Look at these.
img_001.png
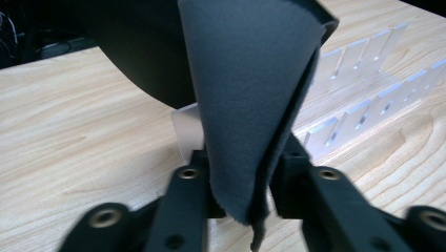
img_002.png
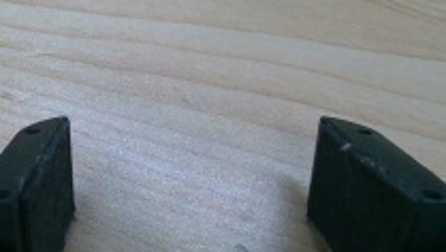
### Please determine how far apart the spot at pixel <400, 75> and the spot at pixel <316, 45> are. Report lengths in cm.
2.4 cm

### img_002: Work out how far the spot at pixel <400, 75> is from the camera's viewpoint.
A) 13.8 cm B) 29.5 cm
A) 13.8 cm

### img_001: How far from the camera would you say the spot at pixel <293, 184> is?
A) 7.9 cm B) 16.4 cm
A) 7.9 cm

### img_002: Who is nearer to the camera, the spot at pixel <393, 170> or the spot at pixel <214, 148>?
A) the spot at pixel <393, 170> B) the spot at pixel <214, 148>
A) the spot at pixel <393, 170>

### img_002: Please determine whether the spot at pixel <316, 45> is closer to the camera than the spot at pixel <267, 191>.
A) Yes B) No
B) No

